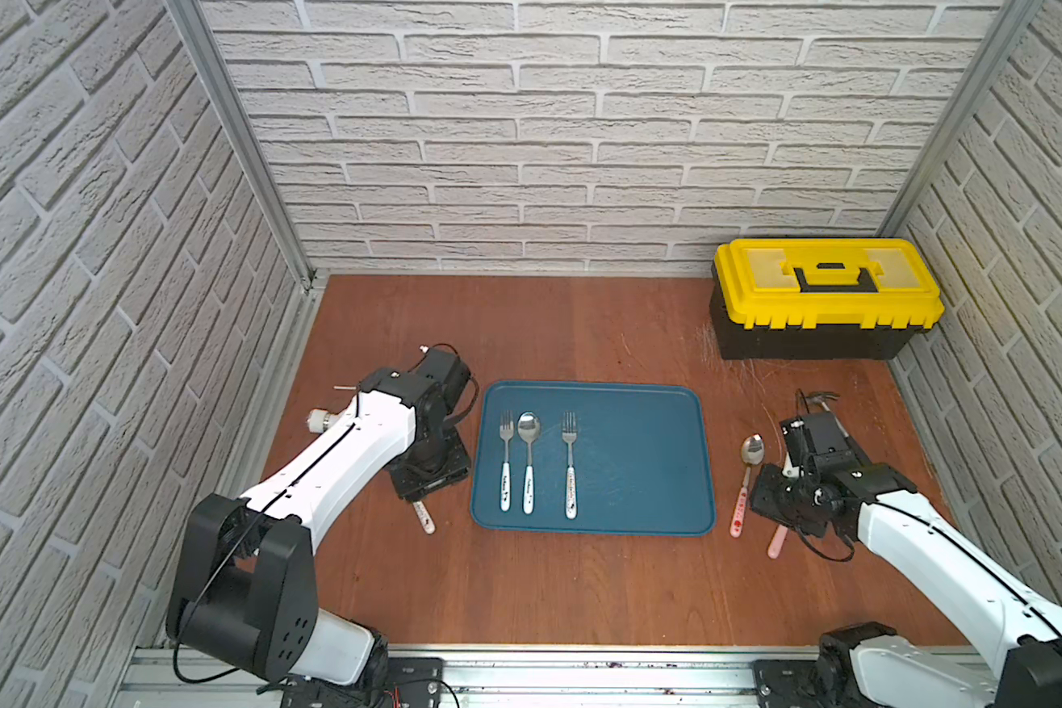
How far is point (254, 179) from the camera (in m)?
1.05
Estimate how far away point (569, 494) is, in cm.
91.1
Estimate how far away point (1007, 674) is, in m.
0.42
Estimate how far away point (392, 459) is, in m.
0.59
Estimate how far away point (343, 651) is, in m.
0.60
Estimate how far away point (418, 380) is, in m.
0.63
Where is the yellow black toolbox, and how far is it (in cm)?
(775, 298), 97.2 cm
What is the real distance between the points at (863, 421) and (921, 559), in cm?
54.2
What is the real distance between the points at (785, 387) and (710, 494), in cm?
27.7
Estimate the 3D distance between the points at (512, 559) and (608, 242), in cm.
64.5
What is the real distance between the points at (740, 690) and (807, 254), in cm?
69.2
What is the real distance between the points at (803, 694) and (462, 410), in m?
0.57
